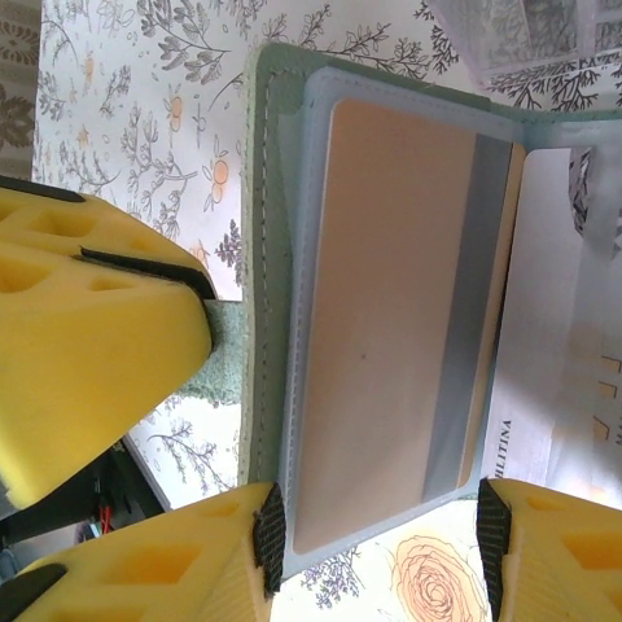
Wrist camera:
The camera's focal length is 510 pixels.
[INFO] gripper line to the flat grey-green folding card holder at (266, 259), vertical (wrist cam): up by 0.045m
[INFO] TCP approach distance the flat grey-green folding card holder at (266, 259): 0.008m
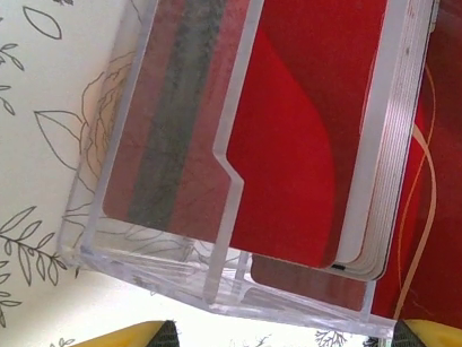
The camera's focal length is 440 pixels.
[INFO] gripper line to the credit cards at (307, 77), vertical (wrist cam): up by 0.051m
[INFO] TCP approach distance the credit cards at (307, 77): 0.021m
